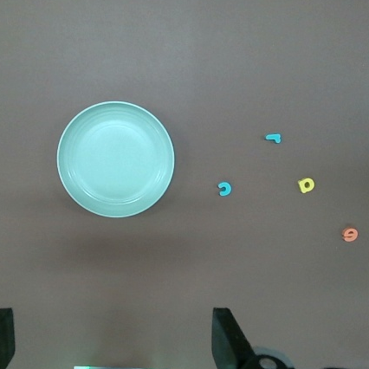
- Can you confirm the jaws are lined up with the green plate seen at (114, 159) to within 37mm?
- no
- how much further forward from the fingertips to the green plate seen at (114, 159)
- 0.430m
